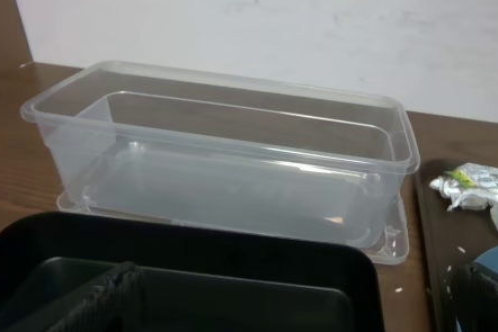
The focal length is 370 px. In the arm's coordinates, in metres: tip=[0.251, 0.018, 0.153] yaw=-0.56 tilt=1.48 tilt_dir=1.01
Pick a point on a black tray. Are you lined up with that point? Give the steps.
Black tray: pixel (267, 295)
Where the gripper would land if lowered vertically: below the image
Error right in the image ≈ -0.007 m
Error up in the image ≈ 0.119 m
Image right, in the arm's axes = (cos(yaw), sin(yaw)) = (cos(-0.56), sin(-0.56)) = (0.847, -0.531)
Image up, in the arm's axes = (-sin(yaw), cos(yaw)) = (0.531, 0.847)
Move = error right × image right + error up × image up = -0.007 × (0.847, -0.531) + 0.119 × (0.531, 0.847) = (0.057, 0.105) m
Goal = tip + move = (0.251, 0.018) + (0.057, 0.105) = (0.308, 0.123) m
Distance to move = √(0.057² + 0.105²) = 0.119 m
Lined up (within 0.02 m)? 0.119 ≥ 0.02, so no
